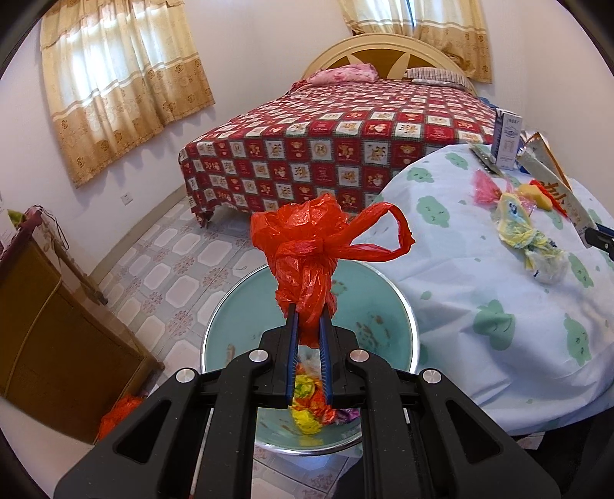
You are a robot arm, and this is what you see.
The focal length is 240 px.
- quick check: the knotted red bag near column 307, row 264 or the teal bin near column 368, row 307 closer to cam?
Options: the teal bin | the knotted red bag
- the knotted red bag
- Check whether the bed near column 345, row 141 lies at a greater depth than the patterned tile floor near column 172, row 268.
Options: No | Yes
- No
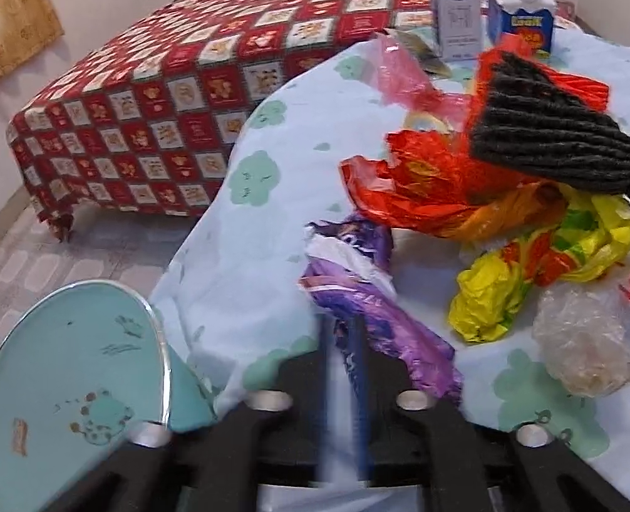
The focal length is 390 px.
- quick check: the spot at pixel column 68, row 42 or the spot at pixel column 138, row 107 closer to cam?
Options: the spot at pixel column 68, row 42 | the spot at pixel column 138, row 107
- the spot at pixel column 138, row 107
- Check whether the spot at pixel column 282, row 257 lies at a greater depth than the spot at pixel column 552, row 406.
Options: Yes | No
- Yes
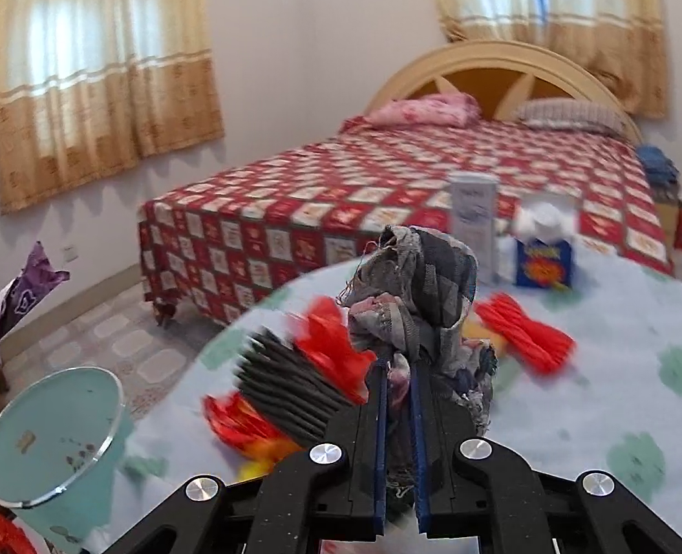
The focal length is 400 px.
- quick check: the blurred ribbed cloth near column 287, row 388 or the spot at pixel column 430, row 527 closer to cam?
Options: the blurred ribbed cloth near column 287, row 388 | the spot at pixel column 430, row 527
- the spot at pixel column 430, row 527
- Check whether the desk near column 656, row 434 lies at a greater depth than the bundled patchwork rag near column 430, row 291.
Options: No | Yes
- Yes
